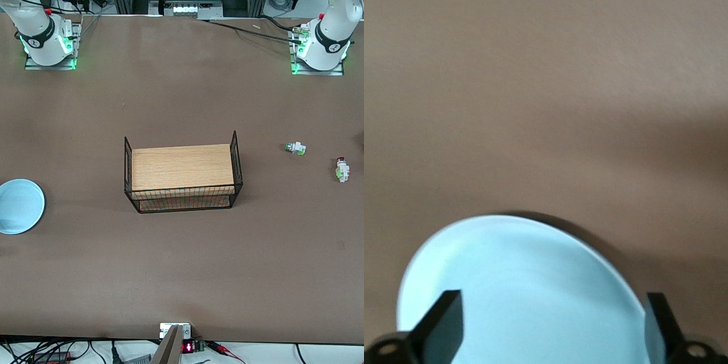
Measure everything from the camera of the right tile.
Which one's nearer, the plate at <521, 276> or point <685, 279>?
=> Point <685, 279>
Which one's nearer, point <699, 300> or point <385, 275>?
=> Point <699, 300>
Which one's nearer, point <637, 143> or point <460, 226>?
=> Point <637, 143>
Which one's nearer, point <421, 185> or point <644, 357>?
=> Point <644, 357>
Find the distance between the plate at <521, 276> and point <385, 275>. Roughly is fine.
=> 5 in
